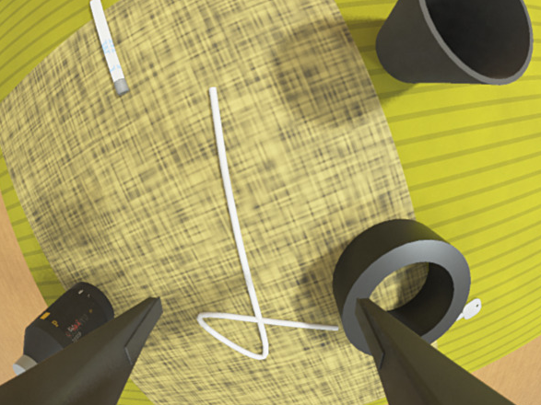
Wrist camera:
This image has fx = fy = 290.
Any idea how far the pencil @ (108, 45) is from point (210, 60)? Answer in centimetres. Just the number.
8.9
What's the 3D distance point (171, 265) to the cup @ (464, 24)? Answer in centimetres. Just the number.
29.8
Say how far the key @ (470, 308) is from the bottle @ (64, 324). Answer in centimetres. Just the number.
39.3
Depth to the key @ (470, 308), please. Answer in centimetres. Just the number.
24.2
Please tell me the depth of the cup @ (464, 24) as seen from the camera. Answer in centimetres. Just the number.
13.8
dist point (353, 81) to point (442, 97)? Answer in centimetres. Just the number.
7.8
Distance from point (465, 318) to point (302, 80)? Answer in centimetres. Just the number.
29.5
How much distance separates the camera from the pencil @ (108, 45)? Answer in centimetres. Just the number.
18.3
